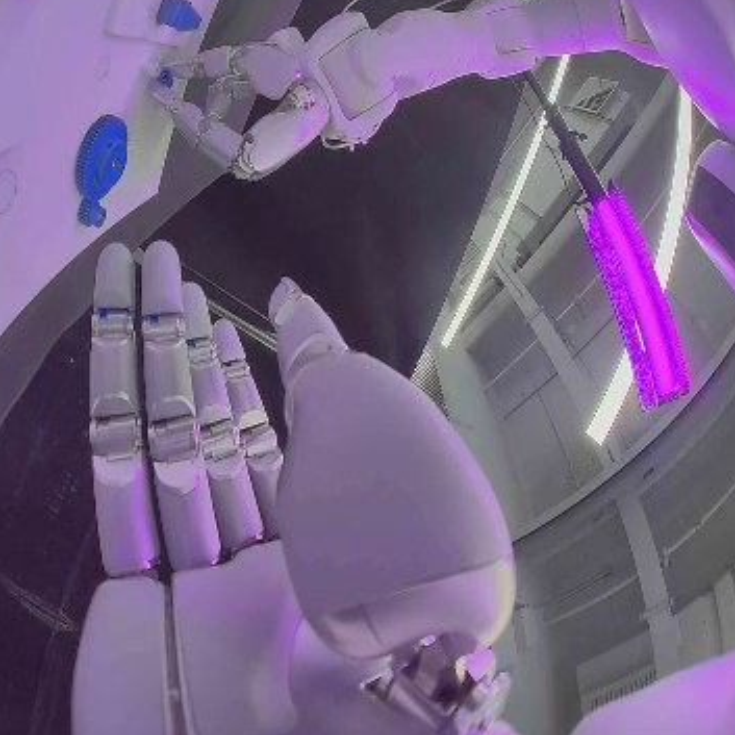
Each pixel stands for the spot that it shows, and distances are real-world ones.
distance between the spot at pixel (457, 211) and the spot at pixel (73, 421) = 4 ft
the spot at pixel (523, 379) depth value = 9 ft
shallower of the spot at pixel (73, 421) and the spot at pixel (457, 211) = the spot at pixel (73, 421)
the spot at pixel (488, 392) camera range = 9 ft
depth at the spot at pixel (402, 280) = 3 ft
